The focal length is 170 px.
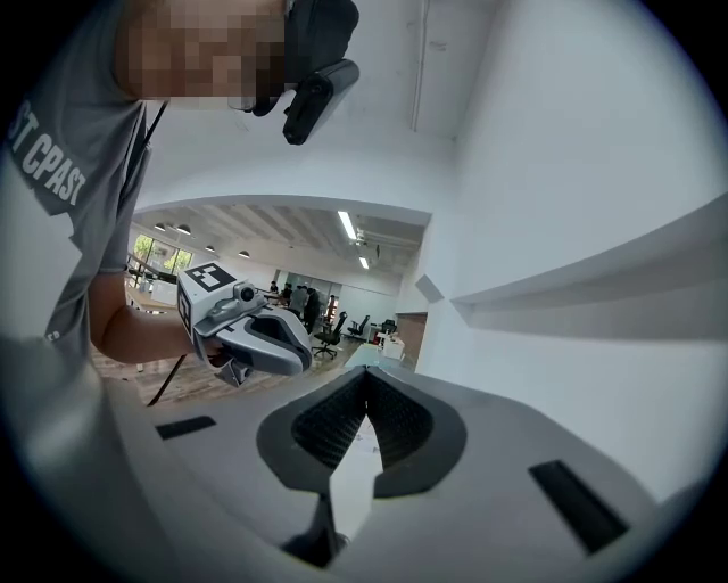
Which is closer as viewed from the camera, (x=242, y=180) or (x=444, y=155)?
(x=444, y=155)

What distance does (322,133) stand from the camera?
1.469 meters

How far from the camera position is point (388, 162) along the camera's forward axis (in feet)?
4.471

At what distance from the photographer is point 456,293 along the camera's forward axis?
93.0cm

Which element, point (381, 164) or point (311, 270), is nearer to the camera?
point (381, 164)

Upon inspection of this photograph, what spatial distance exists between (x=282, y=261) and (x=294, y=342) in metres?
5.457

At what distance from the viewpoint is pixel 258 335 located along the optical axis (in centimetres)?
16.4

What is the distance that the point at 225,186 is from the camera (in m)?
1.579

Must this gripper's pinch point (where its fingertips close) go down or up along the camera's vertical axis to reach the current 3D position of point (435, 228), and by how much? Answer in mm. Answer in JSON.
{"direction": "up", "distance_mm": 454}

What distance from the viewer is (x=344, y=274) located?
488.9cm

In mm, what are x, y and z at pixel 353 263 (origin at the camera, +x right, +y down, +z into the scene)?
(-364, -637, 4899)

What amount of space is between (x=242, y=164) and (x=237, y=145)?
20.91 inches

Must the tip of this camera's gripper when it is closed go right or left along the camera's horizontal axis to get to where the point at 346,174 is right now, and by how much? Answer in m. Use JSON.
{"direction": "left", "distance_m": 0.170}

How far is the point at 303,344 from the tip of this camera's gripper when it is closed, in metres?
0.087

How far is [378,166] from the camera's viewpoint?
137.1 cm

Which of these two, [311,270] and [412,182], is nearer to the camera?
[412,182]

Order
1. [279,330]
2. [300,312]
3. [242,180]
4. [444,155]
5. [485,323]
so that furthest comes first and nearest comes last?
1. [300,312]
2. [242,180]
3. [444,155]
4. [485,323]
5. [279,330]

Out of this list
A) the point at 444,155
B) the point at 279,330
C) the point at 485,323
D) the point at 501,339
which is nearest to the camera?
the point at 279,330

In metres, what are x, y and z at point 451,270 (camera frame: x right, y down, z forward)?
(0.565, -0.101, 1.071)

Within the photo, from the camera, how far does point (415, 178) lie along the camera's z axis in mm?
1316

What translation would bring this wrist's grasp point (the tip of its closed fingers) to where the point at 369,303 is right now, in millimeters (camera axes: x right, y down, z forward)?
(100, 450, 4732)

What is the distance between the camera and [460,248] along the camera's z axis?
3.274ft

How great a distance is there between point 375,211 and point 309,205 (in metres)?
0.695

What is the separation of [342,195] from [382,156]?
1.787ft

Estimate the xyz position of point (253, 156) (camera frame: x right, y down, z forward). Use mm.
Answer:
(-1356, -1554, 1555)

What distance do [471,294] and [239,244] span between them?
6.572 metres

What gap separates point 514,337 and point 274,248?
228.37 inches
